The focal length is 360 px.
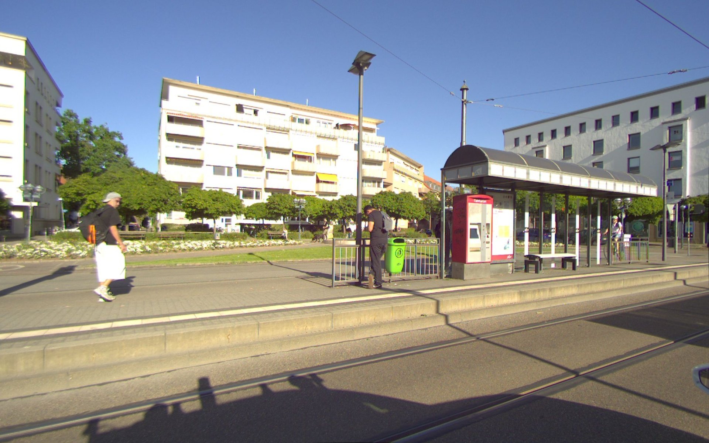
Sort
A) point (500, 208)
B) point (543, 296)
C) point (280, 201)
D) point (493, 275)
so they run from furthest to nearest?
point (280, 201) > point (500, 208) > point (493, 275) > point (543, 296)

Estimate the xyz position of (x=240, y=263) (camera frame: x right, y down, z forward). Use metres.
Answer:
(-4.25, 1.37, 13.30)

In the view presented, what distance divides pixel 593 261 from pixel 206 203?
28187mm

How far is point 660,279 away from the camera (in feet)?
32.2

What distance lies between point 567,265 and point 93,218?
477 inches

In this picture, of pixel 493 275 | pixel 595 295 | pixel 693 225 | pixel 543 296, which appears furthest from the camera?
pixel 693 225

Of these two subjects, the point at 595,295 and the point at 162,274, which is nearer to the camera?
the point at 595,295

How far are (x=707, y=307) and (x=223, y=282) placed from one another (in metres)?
9.66

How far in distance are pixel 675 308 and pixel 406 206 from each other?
3426 cm

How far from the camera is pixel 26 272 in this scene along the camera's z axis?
33.1 feet

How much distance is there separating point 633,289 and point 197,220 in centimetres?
4477

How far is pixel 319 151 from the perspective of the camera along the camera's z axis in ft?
181

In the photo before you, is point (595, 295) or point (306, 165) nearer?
point (595, 295)

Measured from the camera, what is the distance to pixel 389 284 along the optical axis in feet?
23.8

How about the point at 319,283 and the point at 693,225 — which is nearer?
the point at 319,283

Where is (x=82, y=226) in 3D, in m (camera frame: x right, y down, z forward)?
(-4.10, 0.04, 5.42)

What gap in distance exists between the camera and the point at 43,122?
139ft

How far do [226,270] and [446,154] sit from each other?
22.6 feet

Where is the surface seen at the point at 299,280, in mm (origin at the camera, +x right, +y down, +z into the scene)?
(-1287, 1201, 8139)

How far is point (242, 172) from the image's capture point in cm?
4954

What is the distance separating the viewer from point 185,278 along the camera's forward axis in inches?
326

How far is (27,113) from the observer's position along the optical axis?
36601mm

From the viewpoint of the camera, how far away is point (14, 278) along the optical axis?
337 inches
